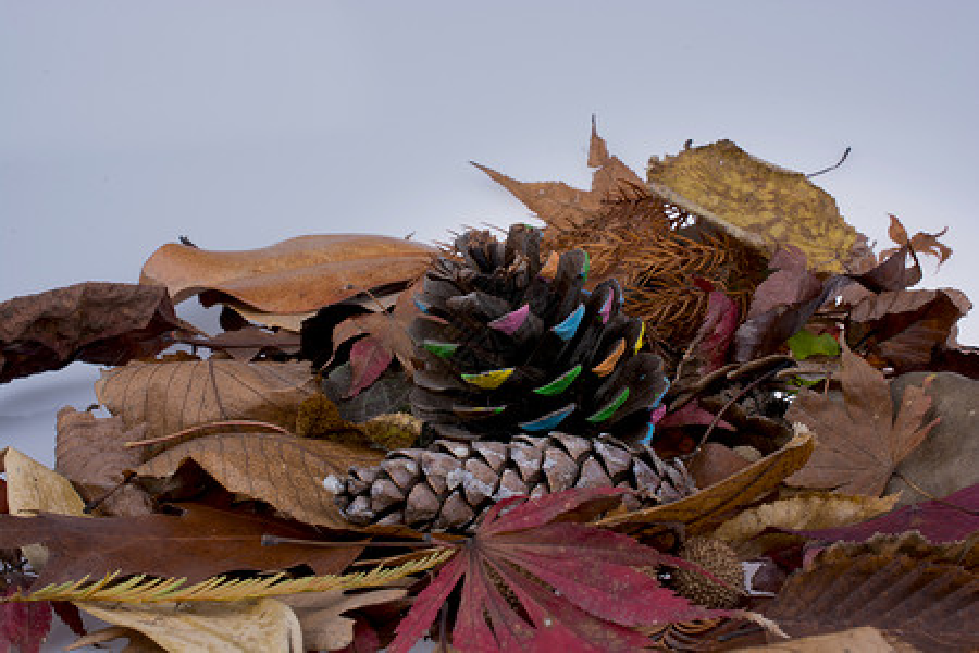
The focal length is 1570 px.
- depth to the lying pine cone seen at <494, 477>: 0.460 m
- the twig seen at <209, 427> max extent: 0.053 m
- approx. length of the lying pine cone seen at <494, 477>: 0.103 m
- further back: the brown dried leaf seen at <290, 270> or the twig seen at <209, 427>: the brown dried leaf
